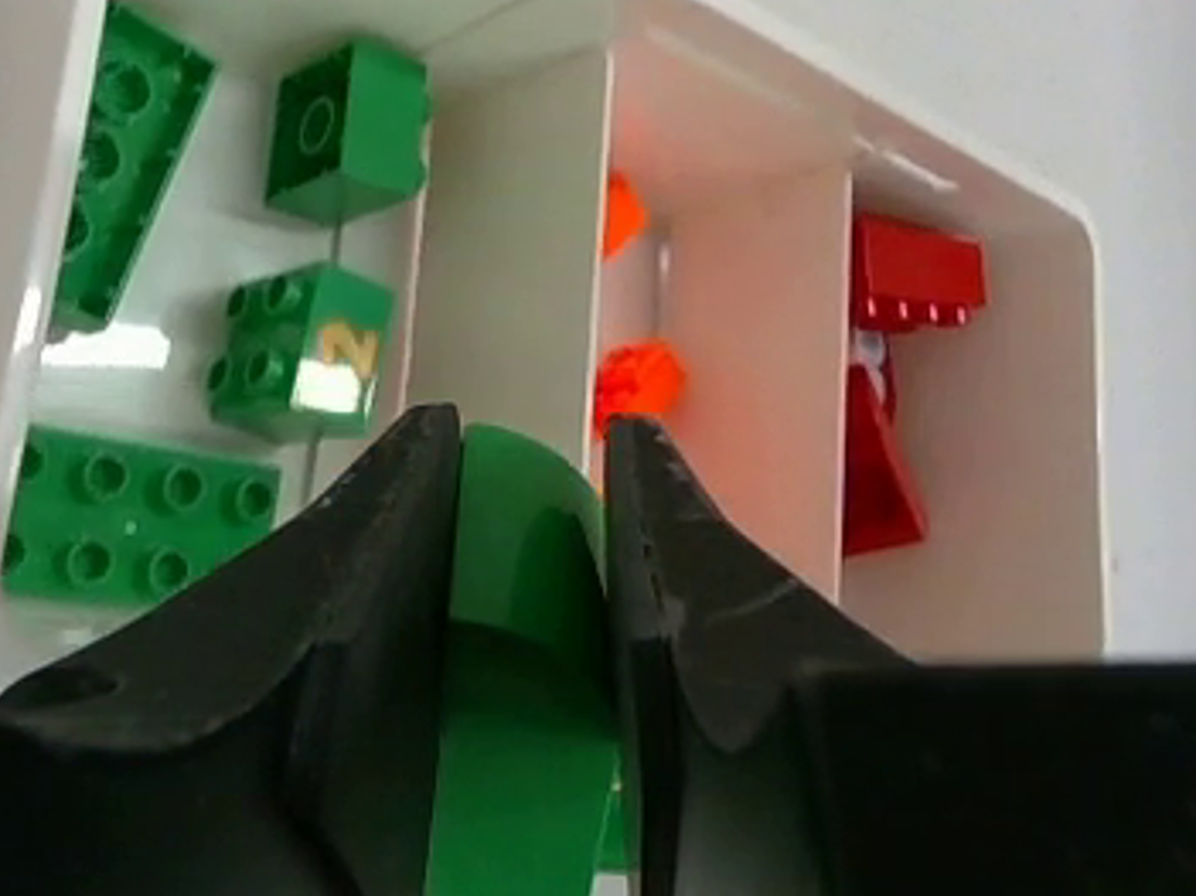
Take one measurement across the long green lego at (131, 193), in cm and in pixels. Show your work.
Actual size ≈ 6.1 cm
Endpoints: (108, 321), (162, 29)
Size in the image = √((162 - 108)² + (321 - 29)²) = 297 px
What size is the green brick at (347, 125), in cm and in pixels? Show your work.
Actual size ≈ 3.9 cm
Endpoints: (343, 224), (352, 44)
Size in the image = √((352 - 343)² + (224 - 44)²) = 180 px
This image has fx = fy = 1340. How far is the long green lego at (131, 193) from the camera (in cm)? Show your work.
Distance from the camera = focal length · actual size / size in the image = 1340 · 6.1 / 297 = 27.5 cm
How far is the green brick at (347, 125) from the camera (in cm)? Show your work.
Distance from the camera = focal length · actual size / size in the image = 1340 · 3.9 / 180 = 29.0 cm
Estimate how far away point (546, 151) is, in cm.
28.9
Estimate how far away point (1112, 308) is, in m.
0.600
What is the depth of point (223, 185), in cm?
28.9
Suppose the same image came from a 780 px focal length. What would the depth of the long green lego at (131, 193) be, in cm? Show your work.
Distance from the camera = focal length · actual size / size in the image = 780 · 6.1 / 297 = 16.0 cm
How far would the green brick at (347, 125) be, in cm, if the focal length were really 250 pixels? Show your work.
Distance from the camera = focal length · actual size / size in the image = 250 · 3.9 / 180 = 5.4 cm
